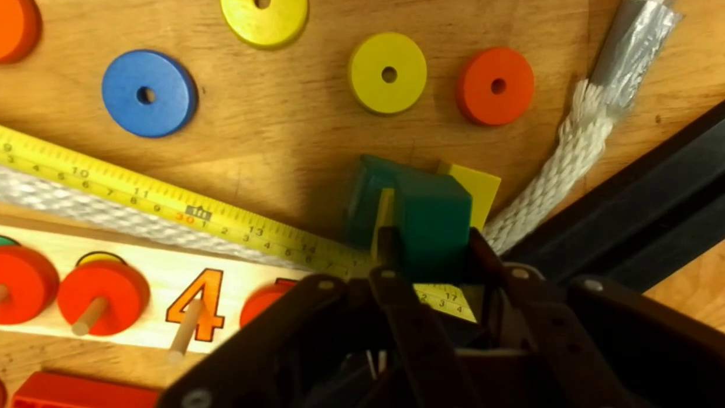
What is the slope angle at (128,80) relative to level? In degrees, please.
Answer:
2
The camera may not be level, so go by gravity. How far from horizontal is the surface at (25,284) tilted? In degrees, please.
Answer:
3
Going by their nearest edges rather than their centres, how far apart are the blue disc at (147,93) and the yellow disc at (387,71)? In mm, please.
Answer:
68
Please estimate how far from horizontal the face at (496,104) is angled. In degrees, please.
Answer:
1
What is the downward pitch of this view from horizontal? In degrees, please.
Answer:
71
